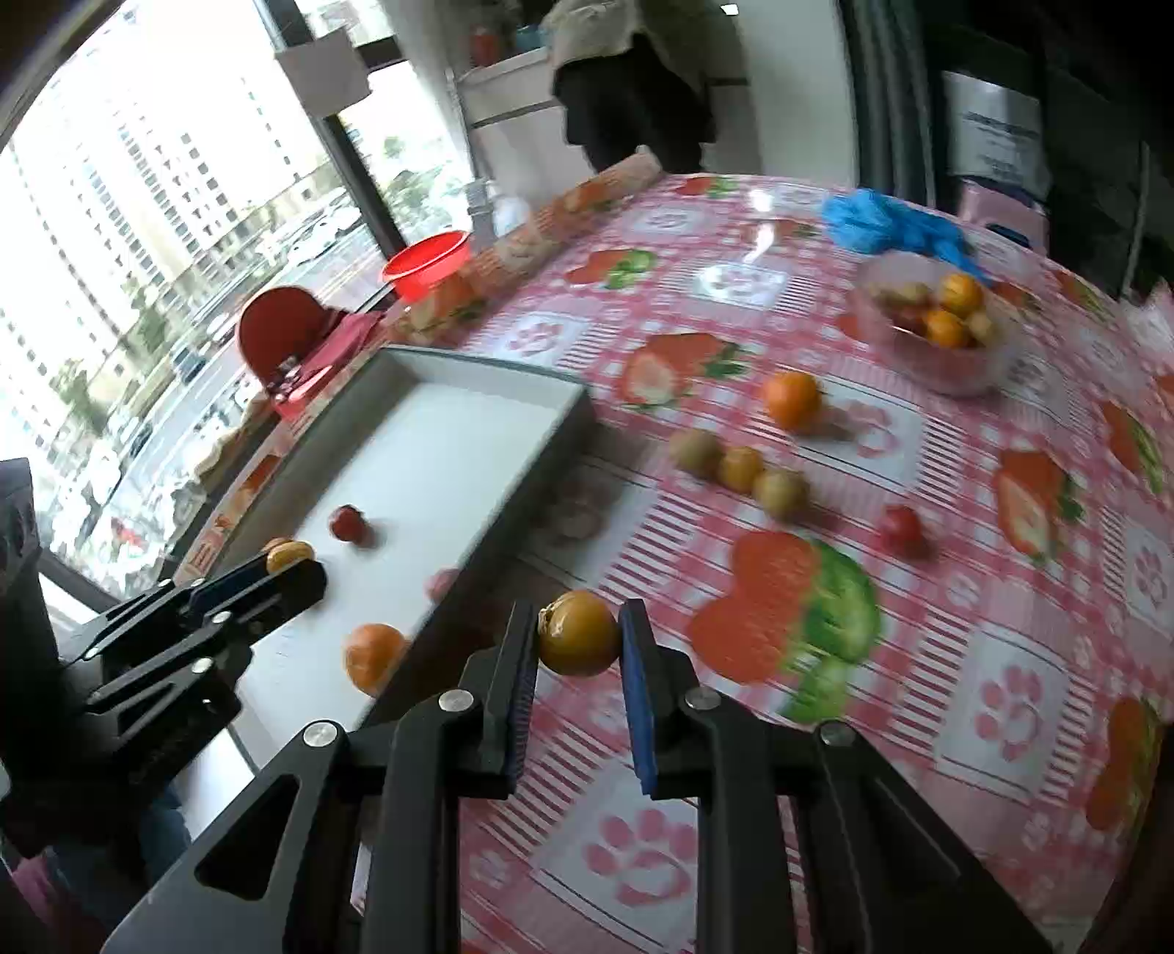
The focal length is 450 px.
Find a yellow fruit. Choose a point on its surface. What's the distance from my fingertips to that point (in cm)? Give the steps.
Where the fingertips would meet: at (579, 626), depth ≈ 12.9 cm
Yellow fruit: at (577, 627), depth ≈ 11.2 cm
Forward = object depth − fingertip depth = 11.2 − 12.9 = -1.7 cm
Right of the fingertips ≈ -0.1 cm
Down from the fingertips ≈ -0.5 cm
Distance = √(forward² + right² + down²) = √((-1.7)² + (-0.1)² + (-0.5)²) = 1.8 cm
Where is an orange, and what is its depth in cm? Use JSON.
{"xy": [792, 398], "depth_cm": 20.9}
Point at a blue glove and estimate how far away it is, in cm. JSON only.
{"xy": [870, 223], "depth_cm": 29.8}
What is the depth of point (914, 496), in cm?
18.5
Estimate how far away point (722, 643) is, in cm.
18.0
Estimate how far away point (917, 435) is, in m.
0.202
